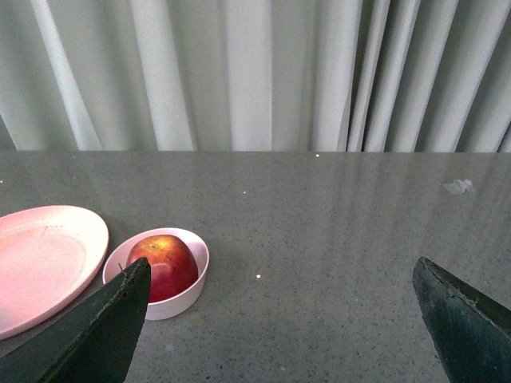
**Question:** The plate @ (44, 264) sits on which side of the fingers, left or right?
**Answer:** left

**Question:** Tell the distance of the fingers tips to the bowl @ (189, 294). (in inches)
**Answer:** 10.6 in

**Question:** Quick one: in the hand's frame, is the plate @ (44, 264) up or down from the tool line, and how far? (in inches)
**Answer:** 8.8 in down

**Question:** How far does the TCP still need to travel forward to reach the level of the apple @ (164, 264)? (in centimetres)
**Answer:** 18.0 cm

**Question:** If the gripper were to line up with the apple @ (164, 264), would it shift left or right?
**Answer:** left

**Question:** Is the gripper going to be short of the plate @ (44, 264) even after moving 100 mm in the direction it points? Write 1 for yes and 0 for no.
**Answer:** 1

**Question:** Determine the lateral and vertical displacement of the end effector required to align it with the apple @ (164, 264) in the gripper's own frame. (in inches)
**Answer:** 4.2 in left, 6.5 in down

